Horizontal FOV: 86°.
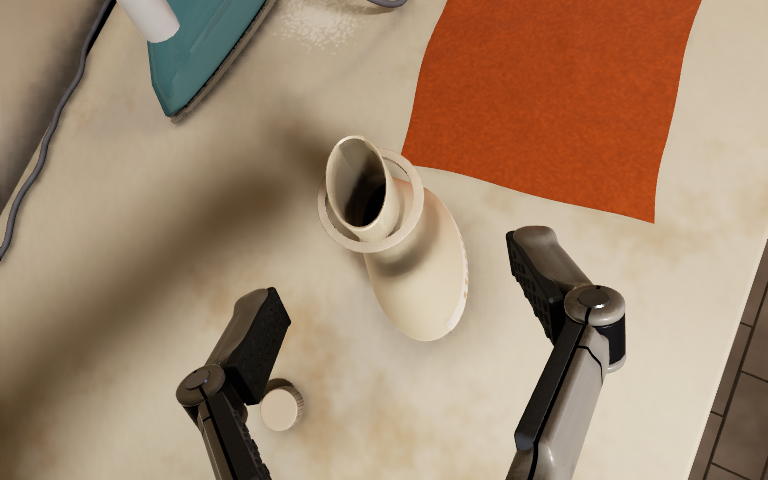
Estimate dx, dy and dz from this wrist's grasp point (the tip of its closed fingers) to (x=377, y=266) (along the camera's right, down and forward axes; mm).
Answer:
(-5, -6, 27)

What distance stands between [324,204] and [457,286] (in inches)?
4.57

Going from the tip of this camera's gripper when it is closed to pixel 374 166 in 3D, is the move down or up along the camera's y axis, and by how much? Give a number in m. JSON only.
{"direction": "up", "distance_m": 0.040}

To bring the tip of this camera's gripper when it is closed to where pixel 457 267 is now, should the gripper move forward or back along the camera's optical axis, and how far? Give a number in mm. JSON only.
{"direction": "forward", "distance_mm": 92}

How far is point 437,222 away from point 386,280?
0.042 metres

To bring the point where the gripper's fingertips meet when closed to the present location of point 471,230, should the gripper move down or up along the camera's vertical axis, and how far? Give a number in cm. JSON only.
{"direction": "up", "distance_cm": 2.4}

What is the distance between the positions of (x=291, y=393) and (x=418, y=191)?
28.1cm

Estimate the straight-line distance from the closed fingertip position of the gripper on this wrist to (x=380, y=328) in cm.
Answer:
24.0

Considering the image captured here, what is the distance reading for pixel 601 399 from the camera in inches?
12.57

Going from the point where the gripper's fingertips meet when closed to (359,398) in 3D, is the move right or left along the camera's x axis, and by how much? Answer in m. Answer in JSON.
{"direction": "left", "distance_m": 0.023}

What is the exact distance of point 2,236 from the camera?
456 mm

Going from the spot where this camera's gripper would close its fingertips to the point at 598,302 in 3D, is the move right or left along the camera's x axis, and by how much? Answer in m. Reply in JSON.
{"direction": "right", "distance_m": 0.043}

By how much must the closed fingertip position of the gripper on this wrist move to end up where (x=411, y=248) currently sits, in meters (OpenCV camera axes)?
(0.008, -0.013, 0.022)

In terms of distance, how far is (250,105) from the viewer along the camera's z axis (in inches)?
16.88

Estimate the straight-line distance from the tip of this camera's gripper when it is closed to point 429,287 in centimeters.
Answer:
5.7

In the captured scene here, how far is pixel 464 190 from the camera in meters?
0.370

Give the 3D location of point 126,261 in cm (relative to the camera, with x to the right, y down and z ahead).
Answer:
(-26.2, 2.2, 42.1)

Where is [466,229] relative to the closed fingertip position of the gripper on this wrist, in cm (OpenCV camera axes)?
(7.0, -2.5, 23.5)

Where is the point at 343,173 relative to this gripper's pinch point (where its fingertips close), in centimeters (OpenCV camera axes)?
(-1.5, -3.6, -0.2)

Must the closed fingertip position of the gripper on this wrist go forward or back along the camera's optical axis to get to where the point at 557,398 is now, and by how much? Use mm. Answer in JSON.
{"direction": "back", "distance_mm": 57}
